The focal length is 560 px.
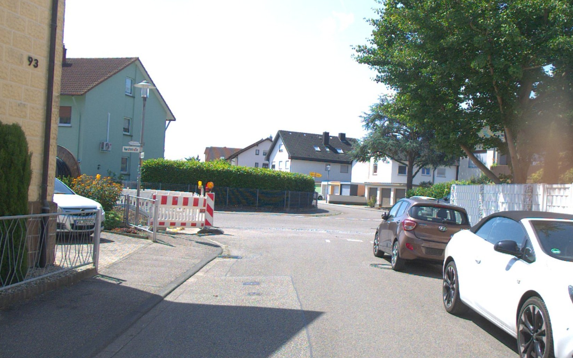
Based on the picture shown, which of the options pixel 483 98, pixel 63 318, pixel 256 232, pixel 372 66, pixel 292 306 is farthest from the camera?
pixel 256 232

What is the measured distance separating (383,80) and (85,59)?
1250 inches

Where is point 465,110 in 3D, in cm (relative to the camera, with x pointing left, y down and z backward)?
(-553, -203, -1724)

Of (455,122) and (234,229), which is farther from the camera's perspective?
(234,229)

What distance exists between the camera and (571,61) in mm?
14623

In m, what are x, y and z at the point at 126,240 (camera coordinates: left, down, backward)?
(3.81, 1.40, -13.65)

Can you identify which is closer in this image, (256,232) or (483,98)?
(483,98)

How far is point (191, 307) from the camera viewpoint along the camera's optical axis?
24.0ft

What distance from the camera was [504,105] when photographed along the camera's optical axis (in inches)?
586

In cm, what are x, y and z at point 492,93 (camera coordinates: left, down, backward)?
(-544, -215, -1475)

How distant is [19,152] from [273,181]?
28.3m

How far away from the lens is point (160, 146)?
45.9 metres

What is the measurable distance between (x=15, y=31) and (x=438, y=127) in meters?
11.6

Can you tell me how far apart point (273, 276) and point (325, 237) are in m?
8.32

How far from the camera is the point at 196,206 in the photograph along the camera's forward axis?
59.6 feet

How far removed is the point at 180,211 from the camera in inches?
814

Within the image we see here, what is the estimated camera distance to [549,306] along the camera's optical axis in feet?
16.3

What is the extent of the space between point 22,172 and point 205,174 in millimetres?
25276

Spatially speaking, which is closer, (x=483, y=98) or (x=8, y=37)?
(x=8, y=37)

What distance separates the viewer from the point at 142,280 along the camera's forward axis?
8.70 metres

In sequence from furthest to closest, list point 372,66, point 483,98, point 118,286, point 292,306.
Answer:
point 372,66 → point 483,98 → point 118,286 → point 292,306

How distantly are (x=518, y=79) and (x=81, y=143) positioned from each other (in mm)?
30153

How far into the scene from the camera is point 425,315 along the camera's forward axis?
24.1ft
